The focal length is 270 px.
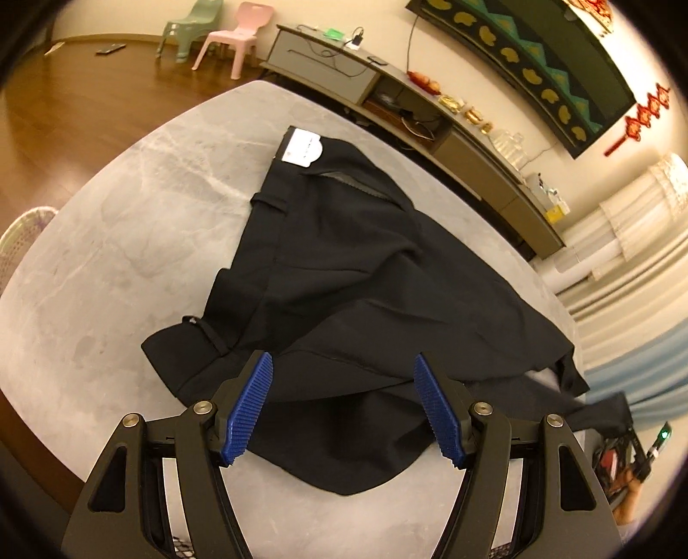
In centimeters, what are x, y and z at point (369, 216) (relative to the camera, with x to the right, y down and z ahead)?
(4.2, -9.6, 35.8)

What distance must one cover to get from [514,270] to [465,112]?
1.382 meters

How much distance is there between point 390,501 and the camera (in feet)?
0.818

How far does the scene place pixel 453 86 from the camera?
4.214ft

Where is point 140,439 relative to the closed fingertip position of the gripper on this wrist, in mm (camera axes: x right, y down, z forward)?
(-58, 10, -78)

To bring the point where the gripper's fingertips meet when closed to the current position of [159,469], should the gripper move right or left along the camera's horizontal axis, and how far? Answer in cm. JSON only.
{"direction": "left", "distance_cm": 5.9}

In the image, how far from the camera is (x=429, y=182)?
585 mm

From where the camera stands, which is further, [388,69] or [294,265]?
[388,69]

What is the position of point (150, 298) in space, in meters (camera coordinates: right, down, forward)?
(-0.202, 0.013, 0.235)

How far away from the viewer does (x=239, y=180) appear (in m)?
0.351

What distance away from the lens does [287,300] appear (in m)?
0.260

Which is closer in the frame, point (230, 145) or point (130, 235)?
point (130, 235)

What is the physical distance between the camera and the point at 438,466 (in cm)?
29.7

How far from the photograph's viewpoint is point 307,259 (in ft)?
1.037

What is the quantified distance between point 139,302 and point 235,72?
1859 mm

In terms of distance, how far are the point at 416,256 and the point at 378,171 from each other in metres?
0.157

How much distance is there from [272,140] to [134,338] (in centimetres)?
38.6

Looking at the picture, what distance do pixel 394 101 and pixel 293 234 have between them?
5.201 ft

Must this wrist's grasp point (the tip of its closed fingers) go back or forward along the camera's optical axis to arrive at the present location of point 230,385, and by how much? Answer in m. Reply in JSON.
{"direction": "back", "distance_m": 0.045}

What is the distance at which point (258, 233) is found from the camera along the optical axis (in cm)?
32.1

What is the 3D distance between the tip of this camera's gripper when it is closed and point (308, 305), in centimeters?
14.8

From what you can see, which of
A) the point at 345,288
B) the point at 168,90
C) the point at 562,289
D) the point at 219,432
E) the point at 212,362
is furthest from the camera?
the point at 562,289

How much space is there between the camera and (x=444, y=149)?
1.365 meters

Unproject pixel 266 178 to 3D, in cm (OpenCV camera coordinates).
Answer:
(-10.2, -15.4, 34.8)

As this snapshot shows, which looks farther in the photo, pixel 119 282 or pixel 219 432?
pixel 119 282

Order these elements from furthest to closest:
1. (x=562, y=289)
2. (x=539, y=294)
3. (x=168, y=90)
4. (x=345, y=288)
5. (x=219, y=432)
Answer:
(x=562, y=289) → (x=168, y=90) → (x=539, y=294) → (x=345, y=288) → (x=219, y=432)

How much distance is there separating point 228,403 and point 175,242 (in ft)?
0.876
